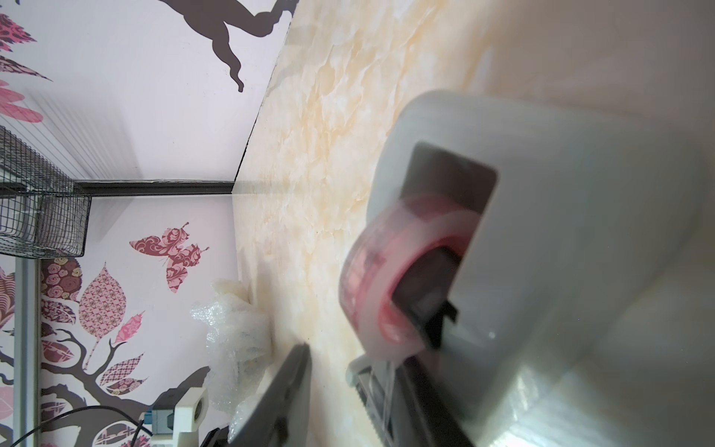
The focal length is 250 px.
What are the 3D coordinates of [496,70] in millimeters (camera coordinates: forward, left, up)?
(93, -54, 51)

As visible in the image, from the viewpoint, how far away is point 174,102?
0.447 metres

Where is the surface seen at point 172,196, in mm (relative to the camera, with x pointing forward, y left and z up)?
(767, 544, 61)

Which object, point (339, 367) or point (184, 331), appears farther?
point (184, 331)

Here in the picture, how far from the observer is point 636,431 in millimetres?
67

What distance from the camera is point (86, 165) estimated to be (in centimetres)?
58.6

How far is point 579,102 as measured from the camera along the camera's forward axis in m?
0.073

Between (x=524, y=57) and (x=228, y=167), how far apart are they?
0.747 metres

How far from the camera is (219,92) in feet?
1.425

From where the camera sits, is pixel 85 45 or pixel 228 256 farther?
pixel 228 256

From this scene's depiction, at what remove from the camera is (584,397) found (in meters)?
0.075

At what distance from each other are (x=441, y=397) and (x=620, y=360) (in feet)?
0.162

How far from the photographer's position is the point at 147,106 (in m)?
0.445

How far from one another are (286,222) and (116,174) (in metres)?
0.619

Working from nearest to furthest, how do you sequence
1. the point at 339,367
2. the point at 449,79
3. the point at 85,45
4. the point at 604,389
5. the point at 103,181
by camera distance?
the point at 604,389 < the point at 449,79 < the point at 339,367 < the point at 85,45 < the point at 103,181

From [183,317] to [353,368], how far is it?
0.815 metres

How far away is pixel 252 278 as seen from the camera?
22.24 inches
